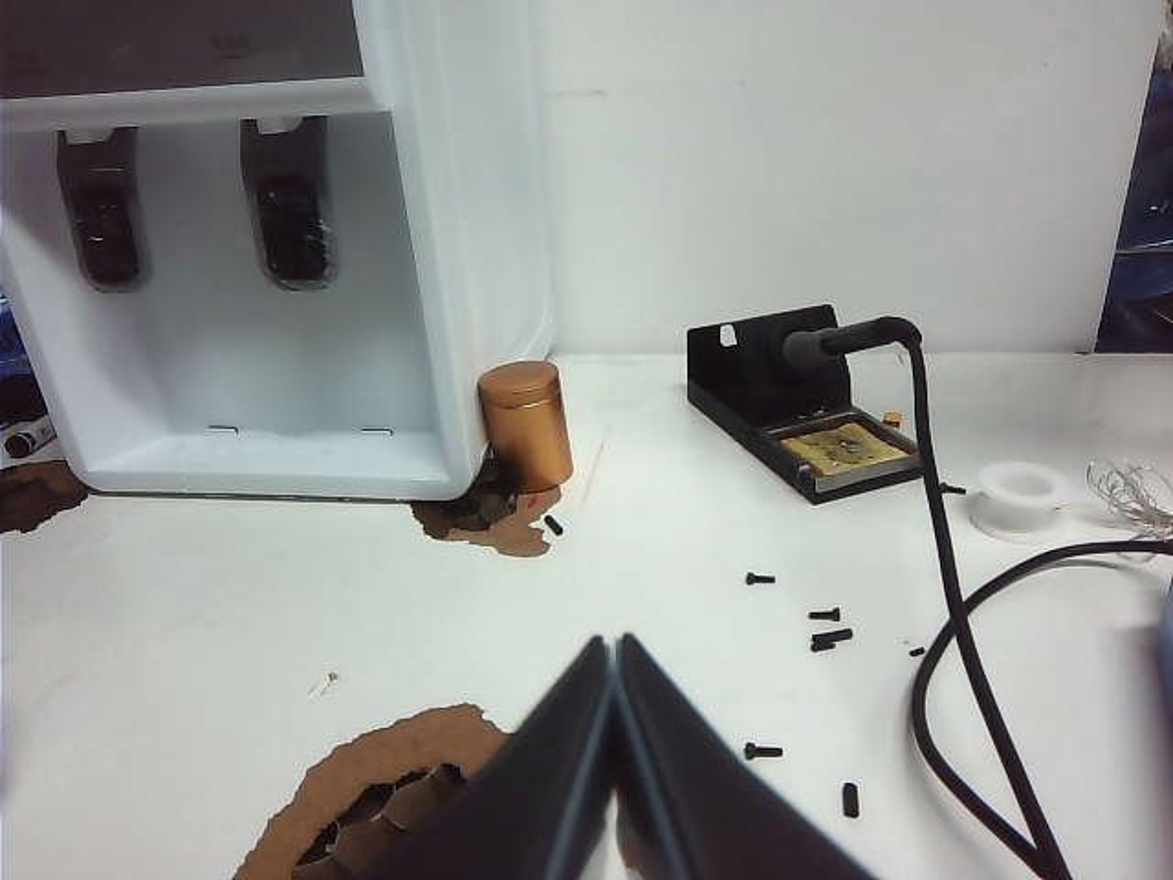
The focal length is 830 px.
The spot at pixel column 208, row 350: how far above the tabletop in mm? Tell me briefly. Its height is 81 millimeters.
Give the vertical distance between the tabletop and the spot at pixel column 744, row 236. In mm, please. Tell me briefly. Its height is 94 millimeters.
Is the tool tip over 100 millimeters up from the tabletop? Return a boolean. true
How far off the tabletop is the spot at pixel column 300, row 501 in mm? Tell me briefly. It's 0 millimeters up.
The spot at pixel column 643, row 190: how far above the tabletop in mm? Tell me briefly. Its height is 131 millimeters.
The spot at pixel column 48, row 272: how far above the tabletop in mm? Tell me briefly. Its height is 138 millimeters.
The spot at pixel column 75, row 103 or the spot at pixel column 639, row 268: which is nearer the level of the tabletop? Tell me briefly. The spot at pixel column 639, row 268 is lower.
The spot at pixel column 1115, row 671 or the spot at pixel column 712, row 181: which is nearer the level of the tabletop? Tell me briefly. It's the spot at pixel column 1115, row 671.
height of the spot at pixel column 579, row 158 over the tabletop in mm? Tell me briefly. Its height is 157 millimeters.
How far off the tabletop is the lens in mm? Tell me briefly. The camera is at 253 millimeters.
